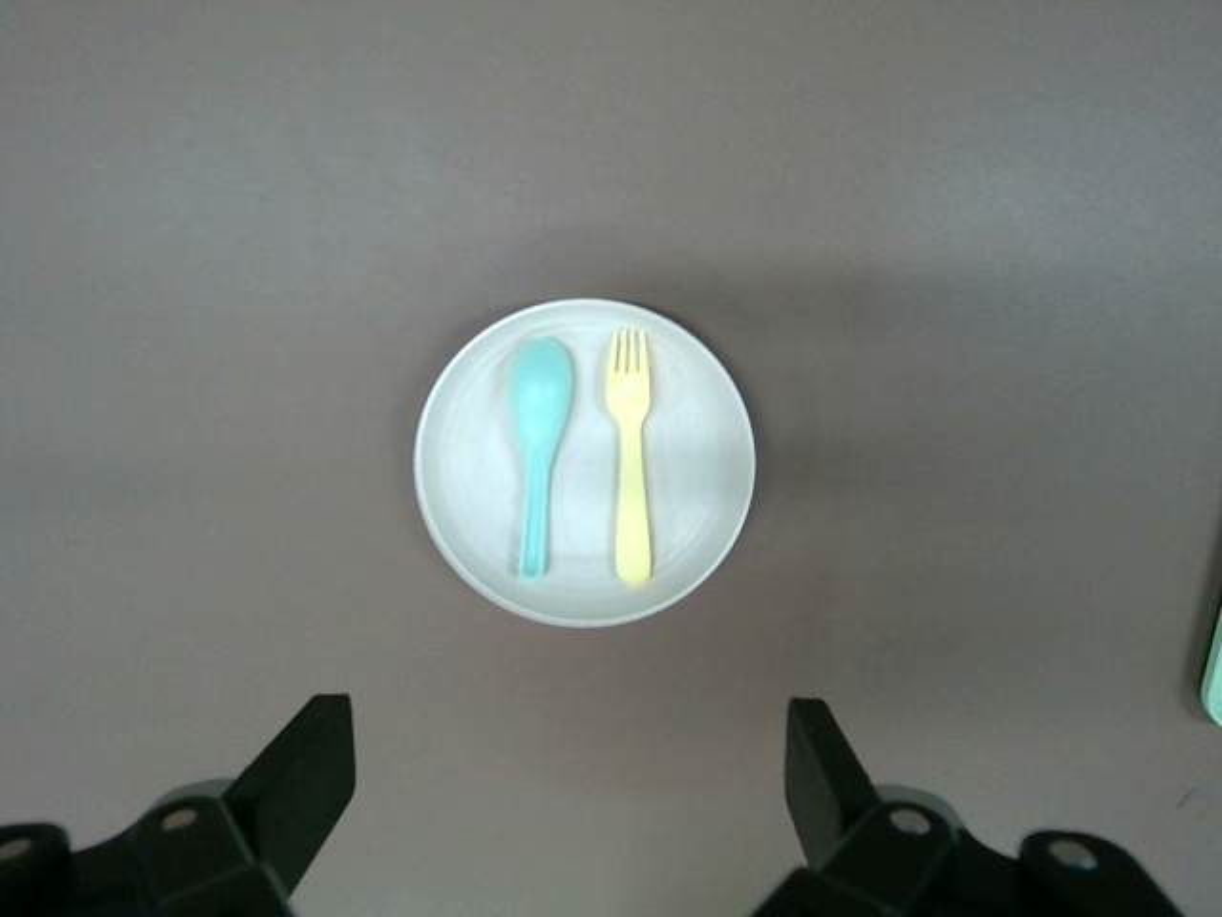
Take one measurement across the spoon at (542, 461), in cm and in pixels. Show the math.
Actual span ≈ 14.5 cm
Endpoints: (542, 337), (542, 574)
Apparent span = 574 − 337 = 237 px
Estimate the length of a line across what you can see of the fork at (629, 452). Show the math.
Actual span ≈ 15.8 cm
Endpoints: (629, 329), (629, 583)
Apparent span = 583 − 329 = 254 px
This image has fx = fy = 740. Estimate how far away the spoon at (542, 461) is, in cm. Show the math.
Distance = focal length × actual span / apparent span = 740 × 14.5 / 237 = 45.3 cm
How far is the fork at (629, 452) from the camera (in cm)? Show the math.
Distance = focal length × actual span / apparent span = 740 × 15.8 / 254 = 46.0 cm
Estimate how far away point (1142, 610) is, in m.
0.492
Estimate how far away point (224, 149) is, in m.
0.401
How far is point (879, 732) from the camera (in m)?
0.512
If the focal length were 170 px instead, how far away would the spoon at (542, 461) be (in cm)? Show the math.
Distance = focal length × actual span / apparent span = 170 × 14.5 / 237 = 10.4 cm
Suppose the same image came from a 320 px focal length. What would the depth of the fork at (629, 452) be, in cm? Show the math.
Distance = focal length × actual span / apparent span = 320 × 15.8 / 254 = 19.9 cm
